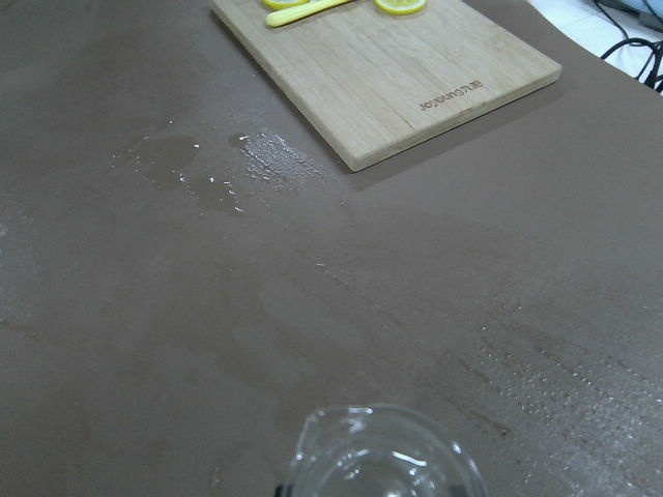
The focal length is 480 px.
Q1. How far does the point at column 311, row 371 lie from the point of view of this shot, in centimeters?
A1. 30.7 centimeters

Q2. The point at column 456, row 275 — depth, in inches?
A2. 13.6 inches

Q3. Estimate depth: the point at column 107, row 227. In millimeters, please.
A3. 382 millimeters

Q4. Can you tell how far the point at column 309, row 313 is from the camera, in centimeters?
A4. 33.2 centimeters

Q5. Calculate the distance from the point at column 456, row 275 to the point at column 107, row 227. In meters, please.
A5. 0.274 meters

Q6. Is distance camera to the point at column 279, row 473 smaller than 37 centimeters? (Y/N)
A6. Y

